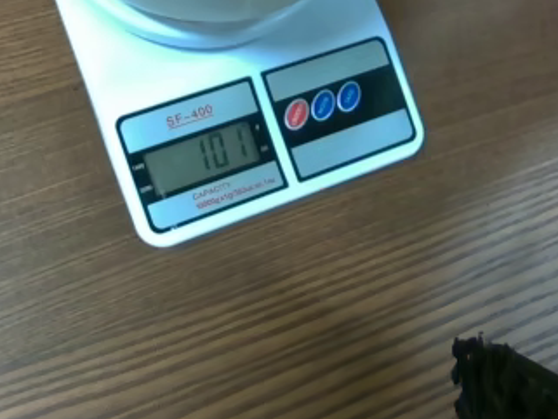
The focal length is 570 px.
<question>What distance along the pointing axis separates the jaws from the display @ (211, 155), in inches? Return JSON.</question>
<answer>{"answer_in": 6.6}</answer>
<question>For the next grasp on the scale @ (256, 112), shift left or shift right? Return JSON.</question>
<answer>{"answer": "right"}</answer>
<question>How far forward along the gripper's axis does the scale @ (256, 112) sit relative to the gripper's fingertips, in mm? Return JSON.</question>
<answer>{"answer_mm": 181}</answer>
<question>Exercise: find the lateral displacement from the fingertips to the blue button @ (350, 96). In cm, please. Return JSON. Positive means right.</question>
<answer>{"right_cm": 6.8}</answer>
